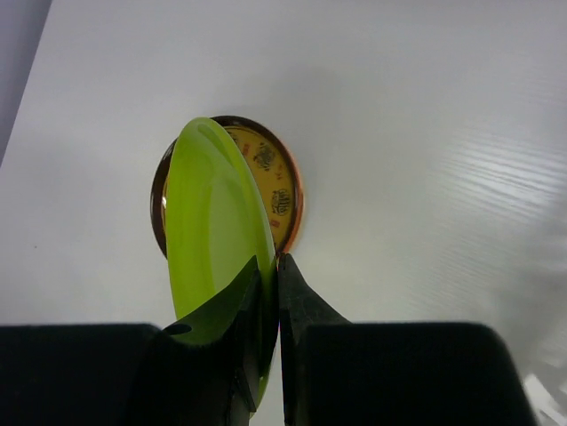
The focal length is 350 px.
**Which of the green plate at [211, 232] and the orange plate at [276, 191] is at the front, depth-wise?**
The green plate.

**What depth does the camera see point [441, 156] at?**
28.2 cm.

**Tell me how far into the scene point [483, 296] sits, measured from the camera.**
26.6 cm.

